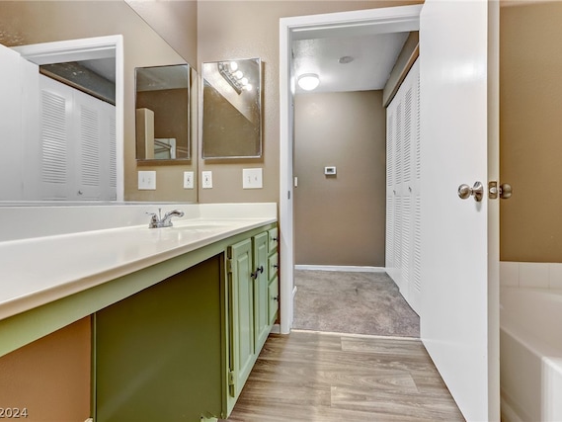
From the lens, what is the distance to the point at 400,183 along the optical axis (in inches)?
99.2

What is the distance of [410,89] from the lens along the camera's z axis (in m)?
2.20

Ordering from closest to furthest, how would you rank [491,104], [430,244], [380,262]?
1. [491,104]
2. [430,244]
3. [380,262]

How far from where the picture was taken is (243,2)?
1.75m

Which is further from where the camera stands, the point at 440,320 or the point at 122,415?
the point at 440,320

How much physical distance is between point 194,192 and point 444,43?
158 centimetres

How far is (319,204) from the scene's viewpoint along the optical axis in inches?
134

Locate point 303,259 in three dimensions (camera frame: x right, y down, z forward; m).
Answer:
(0.29, 0.62, 3.46)

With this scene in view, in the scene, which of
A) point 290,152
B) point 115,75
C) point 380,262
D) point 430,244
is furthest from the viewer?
point 380,262

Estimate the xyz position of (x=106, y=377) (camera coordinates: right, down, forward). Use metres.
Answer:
(-0.64, 0.60, 0.99)

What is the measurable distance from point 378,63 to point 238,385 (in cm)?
292

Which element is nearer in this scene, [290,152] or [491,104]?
[491,104]

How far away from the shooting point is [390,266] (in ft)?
9.76

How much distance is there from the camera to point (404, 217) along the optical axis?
7.86 feet

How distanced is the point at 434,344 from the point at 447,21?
155 centimetres

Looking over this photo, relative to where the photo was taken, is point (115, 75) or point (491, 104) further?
point (115, 75)

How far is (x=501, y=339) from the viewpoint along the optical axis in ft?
3.36

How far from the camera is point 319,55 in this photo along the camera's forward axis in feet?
8.42

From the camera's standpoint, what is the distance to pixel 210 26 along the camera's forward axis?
1.80 metres

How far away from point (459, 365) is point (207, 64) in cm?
213

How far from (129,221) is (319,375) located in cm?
116

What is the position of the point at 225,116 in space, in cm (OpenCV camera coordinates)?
(-37, -63, 182)

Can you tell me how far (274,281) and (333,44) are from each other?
209 cm
